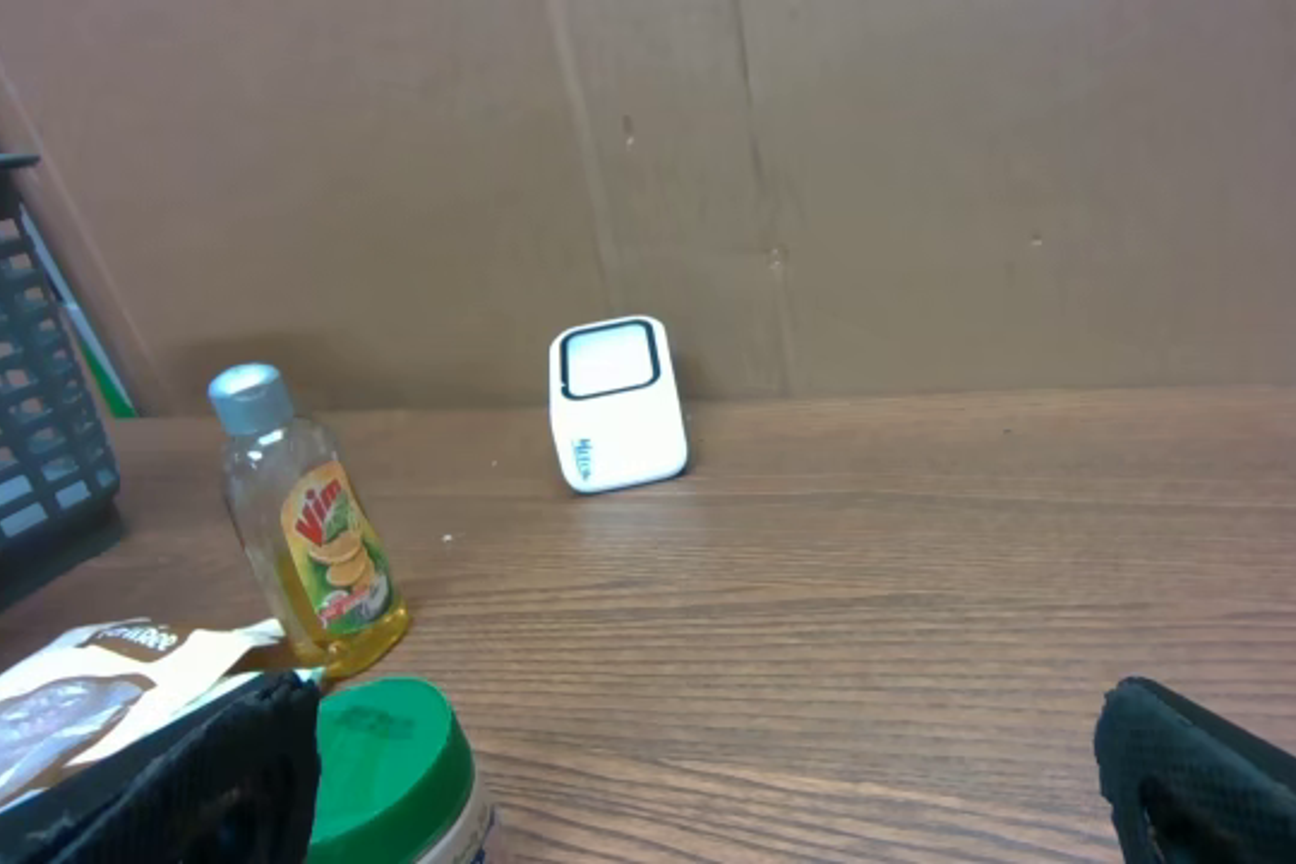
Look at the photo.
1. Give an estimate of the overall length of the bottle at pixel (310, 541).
Around 6.5 in.
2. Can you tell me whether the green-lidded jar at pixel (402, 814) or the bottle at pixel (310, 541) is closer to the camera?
The green-lidded jar.
